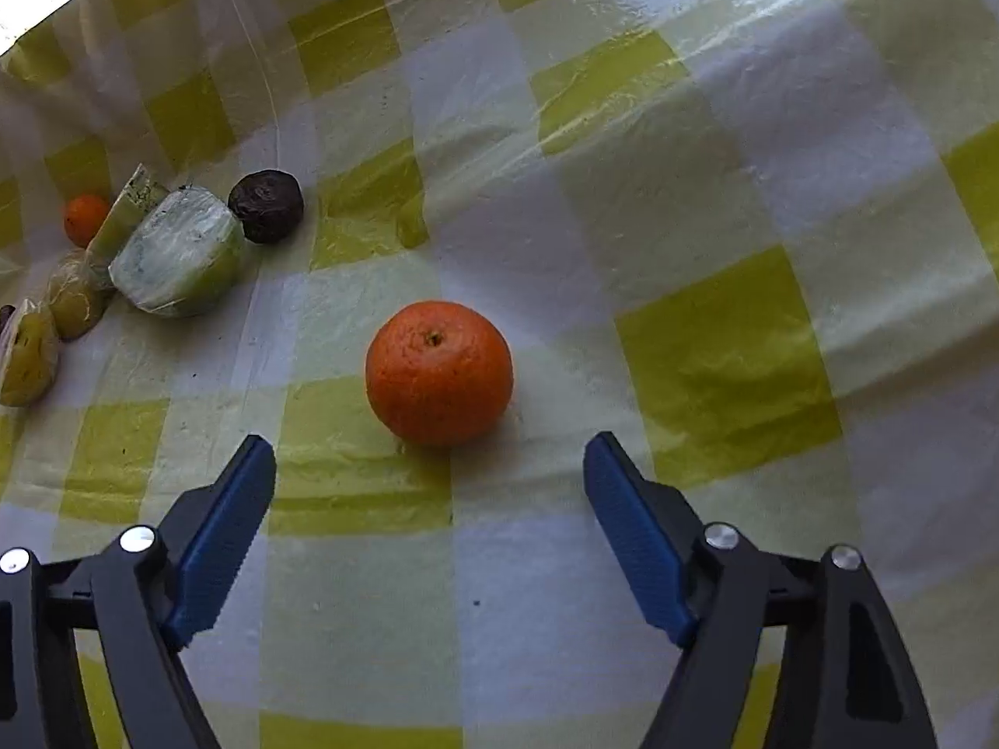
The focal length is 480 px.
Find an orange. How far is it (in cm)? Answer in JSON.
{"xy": [439, 376], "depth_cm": 11.8}
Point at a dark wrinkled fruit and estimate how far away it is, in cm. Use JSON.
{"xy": [267, 200], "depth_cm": 20.9}
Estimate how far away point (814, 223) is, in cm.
9.3
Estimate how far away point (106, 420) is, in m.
0.173
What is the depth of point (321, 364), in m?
0.167
